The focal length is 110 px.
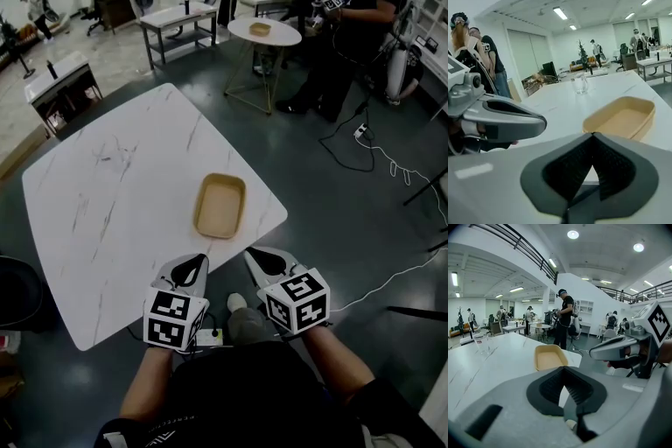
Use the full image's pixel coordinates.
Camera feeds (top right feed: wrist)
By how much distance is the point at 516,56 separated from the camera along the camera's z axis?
3.683 m

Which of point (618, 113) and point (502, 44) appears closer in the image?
point (618, 113)

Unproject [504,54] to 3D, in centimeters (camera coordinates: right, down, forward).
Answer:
(-170.2, -152.6, 305.0)

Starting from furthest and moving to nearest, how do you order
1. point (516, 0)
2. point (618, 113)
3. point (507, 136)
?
point (516, 0) > point (618, 113) > point (507, 136)

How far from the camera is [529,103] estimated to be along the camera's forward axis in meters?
0.659

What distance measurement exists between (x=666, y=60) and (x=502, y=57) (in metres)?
3.995

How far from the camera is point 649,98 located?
1.039ft

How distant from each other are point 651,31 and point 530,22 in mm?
5255

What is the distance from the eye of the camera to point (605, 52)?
407.7 centimetres

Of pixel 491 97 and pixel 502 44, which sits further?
pixel 502 44

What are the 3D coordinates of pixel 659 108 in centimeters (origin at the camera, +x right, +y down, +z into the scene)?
(28.5, 0.6, 25.6)

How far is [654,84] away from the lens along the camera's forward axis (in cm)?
170.2

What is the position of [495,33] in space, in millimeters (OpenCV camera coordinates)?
(-1938, -1961, 2642)

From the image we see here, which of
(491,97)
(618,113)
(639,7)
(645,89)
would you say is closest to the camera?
(491,97)

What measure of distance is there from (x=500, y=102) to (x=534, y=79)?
14.325ft

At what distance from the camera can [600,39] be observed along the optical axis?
3909mm

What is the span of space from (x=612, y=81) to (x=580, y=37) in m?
4.683

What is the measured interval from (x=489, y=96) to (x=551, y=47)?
5.367 meters

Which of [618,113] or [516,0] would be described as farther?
[516,0]

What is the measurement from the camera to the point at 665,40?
2783 millimetres

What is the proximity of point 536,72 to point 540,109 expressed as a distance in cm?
463.9

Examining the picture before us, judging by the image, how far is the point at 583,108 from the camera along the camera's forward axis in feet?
1.423

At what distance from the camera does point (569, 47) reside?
14.774ft
